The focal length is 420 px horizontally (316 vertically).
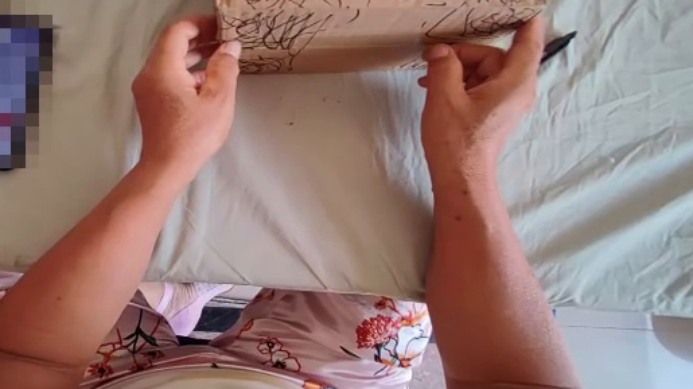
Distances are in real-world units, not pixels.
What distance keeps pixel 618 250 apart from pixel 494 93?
23.0 centimetres

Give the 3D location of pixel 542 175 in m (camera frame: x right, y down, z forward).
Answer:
(0.155, -0.023, 0.407)

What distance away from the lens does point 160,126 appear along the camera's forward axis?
0.241 m

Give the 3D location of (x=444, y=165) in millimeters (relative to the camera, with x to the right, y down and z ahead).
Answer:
(62, -27, 314)

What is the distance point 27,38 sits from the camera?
0.957 feet

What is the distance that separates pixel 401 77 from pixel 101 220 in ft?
0.942

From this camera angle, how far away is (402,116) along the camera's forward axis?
1.232 feet

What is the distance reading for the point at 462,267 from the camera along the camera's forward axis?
1.089ft

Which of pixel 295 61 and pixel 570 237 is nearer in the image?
pixel 295 61

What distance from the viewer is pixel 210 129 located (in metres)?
0.254

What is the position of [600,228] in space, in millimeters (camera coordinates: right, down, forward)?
(199, 34, 417)

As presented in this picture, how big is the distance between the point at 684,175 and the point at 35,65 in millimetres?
566

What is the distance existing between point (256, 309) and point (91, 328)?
223mm

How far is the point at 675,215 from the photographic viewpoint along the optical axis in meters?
0.441

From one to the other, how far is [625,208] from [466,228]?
17.6cm

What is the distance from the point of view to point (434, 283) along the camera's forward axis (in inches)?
13.90

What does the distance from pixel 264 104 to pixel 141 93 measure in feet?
0.380

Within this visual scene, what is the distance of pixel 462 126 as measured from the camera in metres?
0.298

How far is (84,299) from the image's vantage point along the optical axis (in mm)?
247
